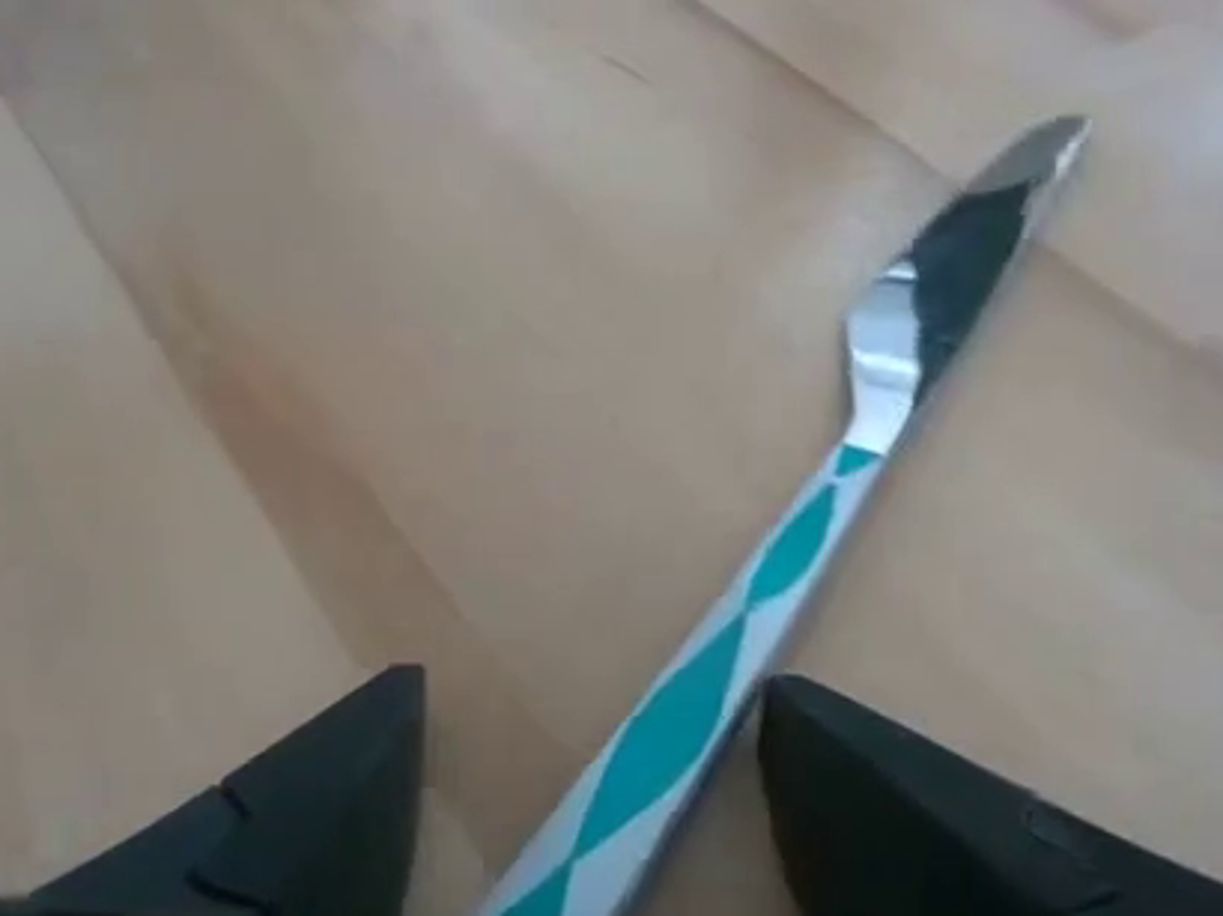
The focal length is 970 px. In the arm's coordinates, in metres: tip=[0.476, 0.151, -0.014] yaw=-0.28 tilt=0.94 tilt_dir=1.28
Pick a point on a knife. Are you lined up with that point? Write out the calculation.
Knife: at (774, 598)
Spot straight below the gripper: (617, 707)
Gap right in the image ~ 0.019 m
Gap up in the image ~ 0.012 m
Image right, in the arm's axes = (cos(yaw), sin(yaw)) = (cos(-0.28), sin(-0.28)) = (0.961, -0.276)
Image up, in the arm's axes = (-sin(yaw), cos(yaw)) = (0.276, 0.961)
Move = gap right * image right + gap up * image up = 0.019 * (0.961, -0.276) + 0.012 * (0.276, 0.961) = (0.022, 0.006) m
New position = tip + move = (0.476, 0.151) + (0.022, 0.006) = (0.498, 0.157) m
Length of the move = sqrt(0.022**2 + 0.006**2) = 0.023 m
Lined up (within 0.02 m)? 0.023 >= 0.02, so no
